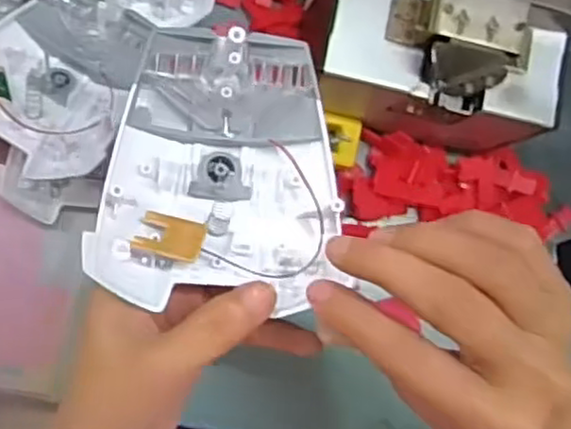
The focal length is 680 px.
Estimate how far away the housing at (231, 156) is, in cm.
27.0
